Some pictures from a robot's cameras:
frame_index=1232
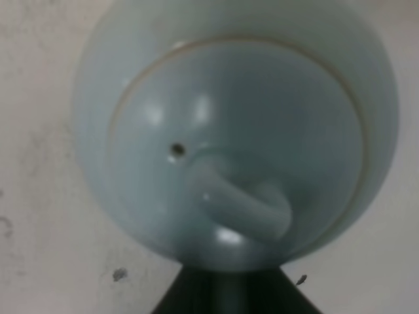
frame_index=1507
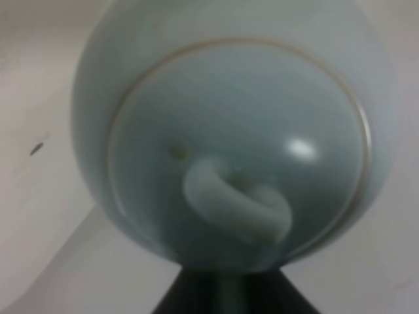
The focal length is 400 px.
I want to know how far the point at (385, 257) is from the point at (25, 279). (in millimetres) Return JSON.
{"estimate_mm": 502}
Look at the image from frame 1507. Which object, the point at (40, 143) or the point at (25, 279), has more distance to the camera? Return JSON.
{"estimate": "point at (25, 279)"}
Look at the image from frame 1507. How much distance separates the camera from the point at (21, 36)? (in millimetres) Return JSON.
{"estimate_mm": 184}
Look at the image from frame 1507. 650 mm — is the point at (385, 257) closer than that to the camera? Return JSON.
{"estimate": true}
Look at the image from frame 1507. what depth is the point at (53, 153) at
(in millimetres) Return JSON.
{"estimate_mm": 313}
